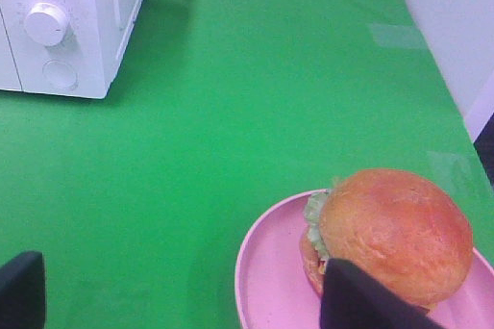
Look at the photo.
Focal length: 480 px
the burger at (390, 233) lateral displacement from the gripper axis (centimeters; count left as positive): -13.0
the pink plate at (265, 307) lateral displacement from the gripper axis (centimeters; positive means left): -6.3
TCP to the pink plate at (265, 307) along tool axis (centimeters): 20.1
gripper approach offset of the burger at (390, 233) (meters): 0.165
